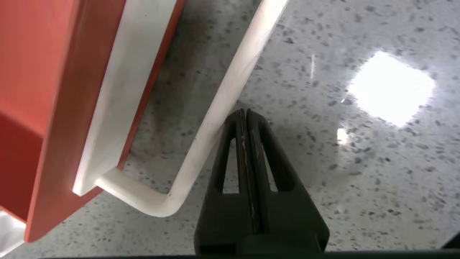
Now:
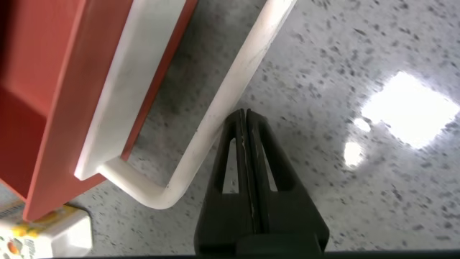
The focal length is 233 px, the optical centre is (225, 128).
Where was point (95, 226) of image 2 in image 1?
hidden
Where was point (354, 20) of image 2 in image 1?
out of view
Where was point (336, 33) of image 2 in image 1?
out of view
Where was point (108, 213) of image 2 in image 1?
hidden
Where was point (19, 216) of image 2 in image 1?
out of view
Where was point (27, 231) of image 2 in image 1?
out of view
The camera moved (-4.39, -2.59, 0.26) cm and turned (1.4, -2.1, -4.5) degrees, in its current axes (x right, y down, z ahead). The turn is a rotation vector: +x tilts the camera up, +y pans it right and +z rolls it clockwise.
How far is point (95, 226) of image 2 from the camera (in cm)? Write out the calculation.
Same point in image 1: hidden, so can't triangulate
Depth by eye ~ 20.9 cm
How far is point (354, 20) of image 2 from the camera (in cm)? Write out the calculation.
Same point in image 1: out of view, so can't triangulate
Depth by eye ~ 12.0 cm
